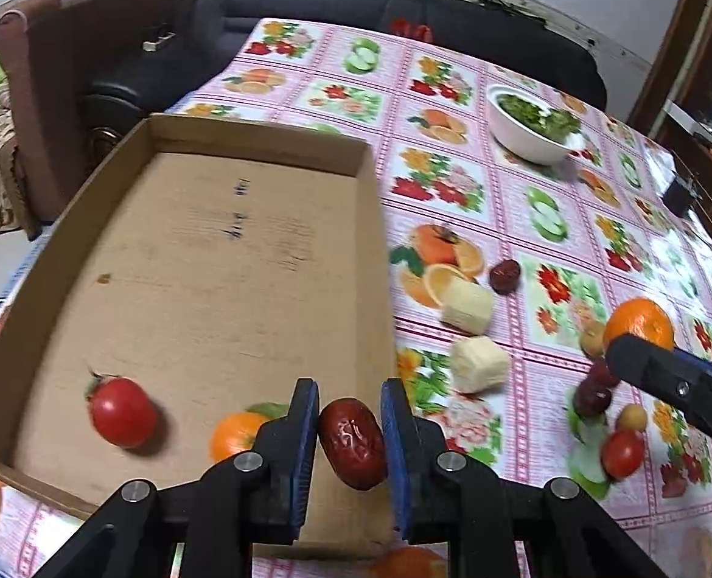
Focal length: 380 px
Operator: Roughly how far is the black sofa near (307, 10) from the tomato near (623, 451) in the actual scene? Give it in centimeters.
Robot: About 161.1 centimeters.
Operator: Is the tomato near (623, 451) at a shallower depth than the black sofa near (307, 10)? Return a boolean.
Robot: True
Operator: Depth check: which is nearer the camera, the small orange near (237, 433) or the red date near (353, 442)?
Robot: the red date
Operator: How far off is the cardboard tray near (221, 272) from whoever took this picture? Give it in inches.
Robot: The cardboard tray near (221, 272) sits about 9.1 inches away.
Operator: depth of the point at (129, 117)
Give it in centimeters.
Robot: Roughly 99.3 centimeters from the viewpoint.
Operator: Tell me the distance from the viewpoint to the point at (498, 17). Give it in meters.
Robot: It's about 1.196 meters away.
